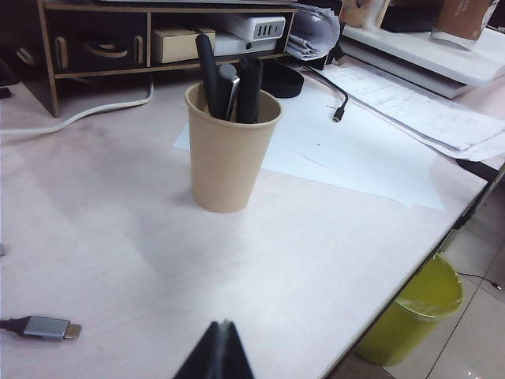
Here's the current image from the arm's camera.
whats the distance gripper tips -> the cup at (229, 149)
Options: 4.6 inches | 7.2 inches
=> 7.2 inches
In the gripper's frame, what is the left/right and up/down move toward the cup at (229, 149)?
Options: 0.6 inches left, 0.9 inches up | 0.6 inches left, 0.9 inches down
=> 0.6 inches left, 0.9 inches down
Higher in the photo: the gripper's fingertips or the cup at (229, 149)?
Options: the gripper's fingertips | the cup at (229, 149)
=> the cup at (229, 149)
